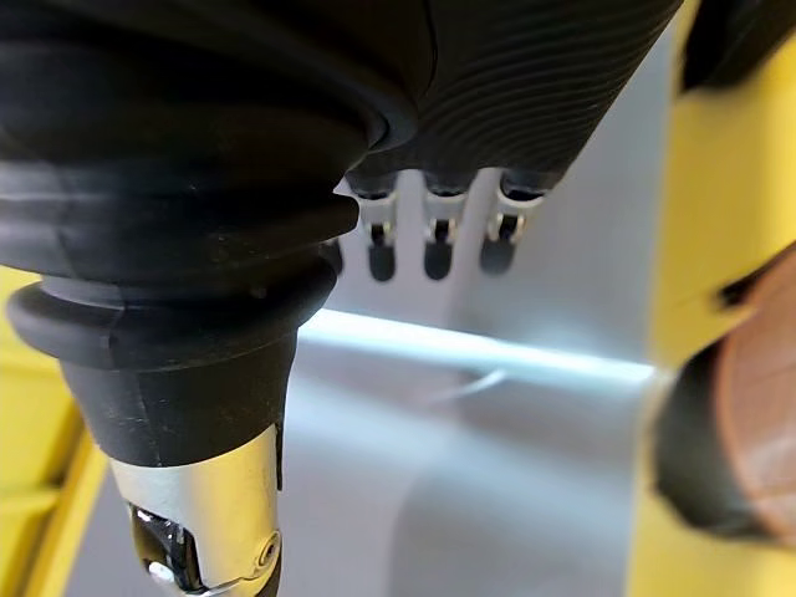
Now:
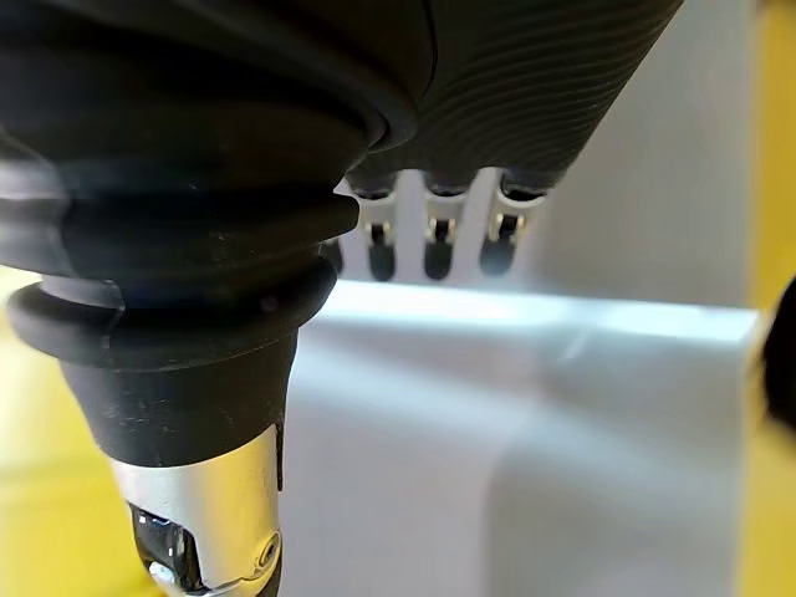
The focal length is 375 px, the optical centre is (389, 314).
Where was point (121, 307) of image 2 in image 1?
on the gripper
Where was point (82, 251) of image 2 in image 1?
on the gripper
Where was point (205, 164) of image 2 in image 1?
on the gripper
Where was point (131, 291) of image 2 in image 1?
on the gripper
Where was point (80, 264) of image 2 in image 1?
on the gripper
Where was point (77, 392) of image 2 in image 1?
on the gripper
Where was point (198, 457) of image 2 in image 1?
on the gripper
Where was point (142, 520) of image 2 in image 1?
on the gripper
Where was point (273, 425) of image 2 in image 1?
on the gripper
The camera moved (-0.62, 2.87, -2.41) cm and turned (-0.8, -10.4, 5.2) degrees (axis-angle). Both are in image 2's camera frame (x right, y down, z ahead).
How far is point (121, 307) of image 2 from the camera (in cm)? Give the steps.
In image 1: it moves with the camera, so can't triangulate
Depth ≈ 5.6 cm
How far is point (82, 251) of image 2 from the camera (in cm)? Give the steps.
In image 1: it moves with the camera, so can't triangulate
Depth ≈ 4.7 cm
